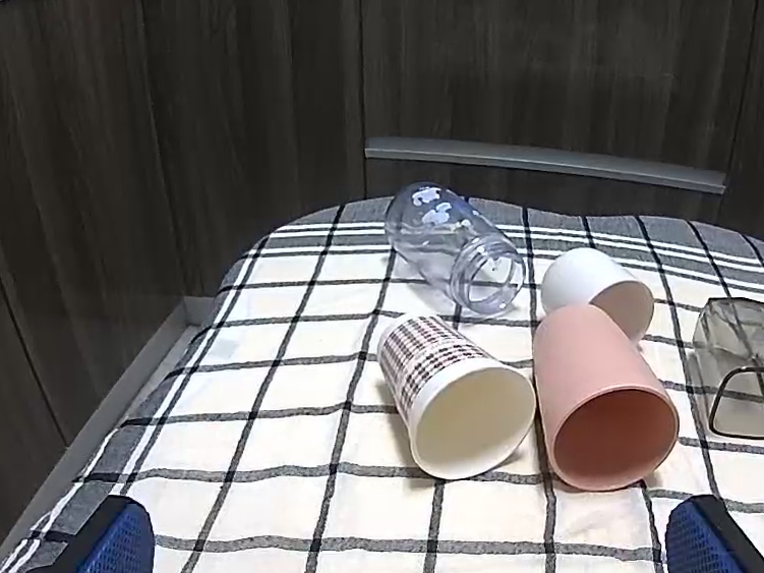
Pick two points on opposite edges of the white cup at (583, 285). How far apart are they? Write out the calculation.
Physical span ≈ 8.3 cm
Edge pixels: (545, 272), (653, 309)
Apparent span = √((653 - 545)² + (309 - 272)²) = 114 px
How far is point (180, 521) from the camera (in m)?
0.315
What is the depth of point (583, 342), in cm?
35.5
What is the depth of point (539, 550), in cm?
30.8
